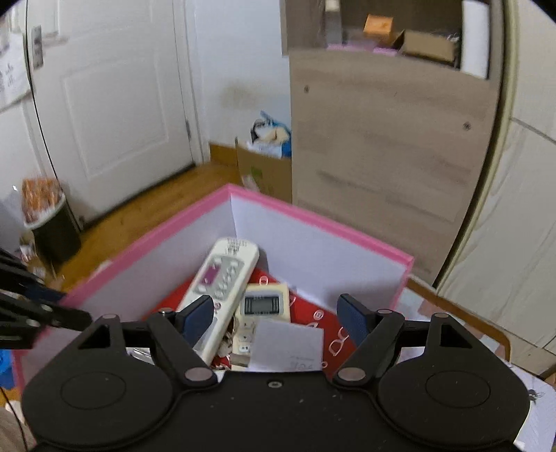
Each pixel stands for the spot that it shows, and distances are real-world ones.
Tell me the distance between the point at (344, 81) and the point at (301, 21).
23cm
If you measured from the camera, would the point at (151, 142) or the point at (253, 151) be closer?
the point at (253, 151)
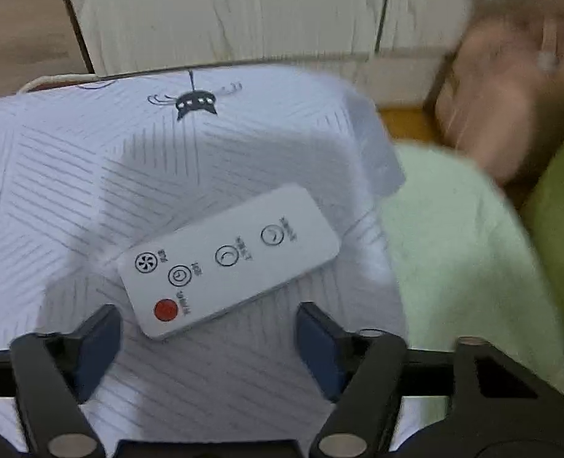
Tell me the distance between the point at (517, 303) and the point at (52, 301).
53cm
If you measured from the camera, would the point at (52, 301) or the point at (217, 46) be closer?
the point at (52, 301)
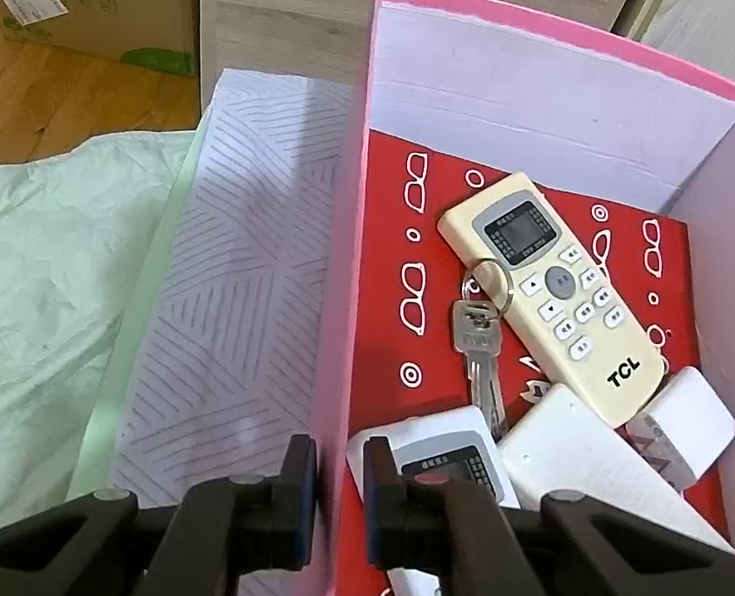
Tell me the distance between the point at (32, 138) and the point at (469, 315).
71cm
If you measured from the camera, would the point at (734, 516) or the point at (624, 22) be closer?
the point at (734, 516)
